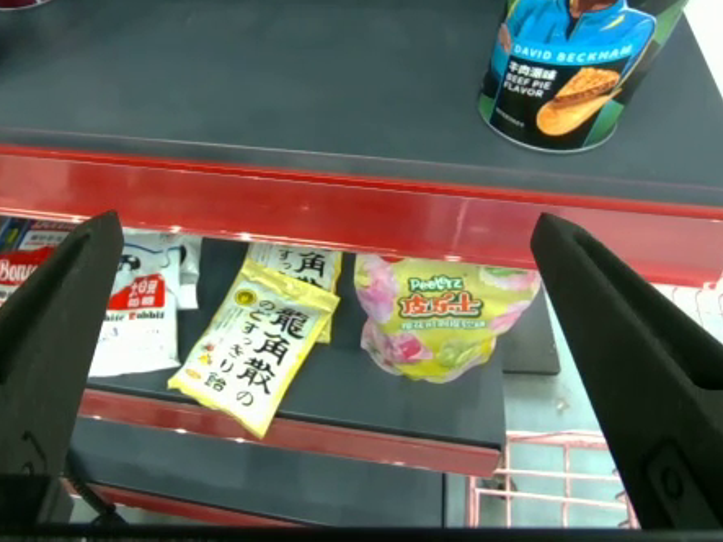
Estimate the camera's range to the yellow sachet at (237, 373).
64 cm.
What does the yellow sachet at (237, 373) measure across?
13 cm.
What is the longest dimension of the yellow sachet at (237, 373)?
19 cm.
